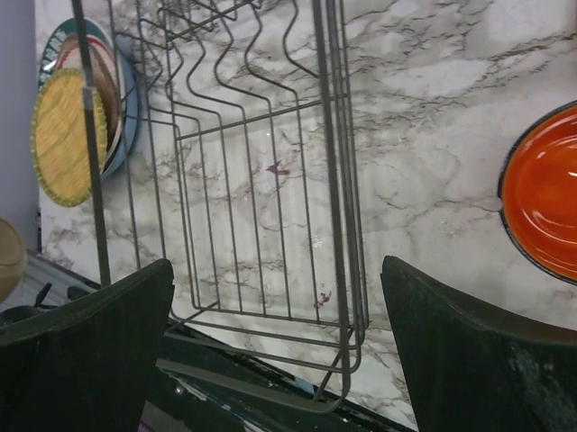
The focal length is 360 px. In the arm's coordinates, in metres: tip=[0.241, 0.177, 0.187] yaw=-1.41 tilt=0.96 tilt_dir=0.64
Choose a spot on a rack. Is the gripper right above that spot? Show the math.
Rack: at (253, 112)
Going straight down, the gripper lands at: (340, 246)
Error right in the image: about -0.146 m
Error up in the image: about 0.115 m
Image right, in the arm's axes = (cos(yaw), sin(yaw)) = (cos(-1.41), sin(-1.41)) = (0.160, -0.987)
Image up, in the arm's axes = (-sin(yaw), cos(yaw)) = (0.987, 0.160)
Move = error right * image right + error up * image up = -0.146 * (0.160, -0.987) + 0.115 * (0.987, 0.160) = (0.090, 0.163) m
Goal = tip + move = (0.241, 0.177) + (0.090, 0.163) = (0.331, 0.340) m
Distance to move = sqrt(0.090^2 + 0.163^2) = 0.186 m
Lined up (within 0.02 m)? 0.186 >= 0.02, so no
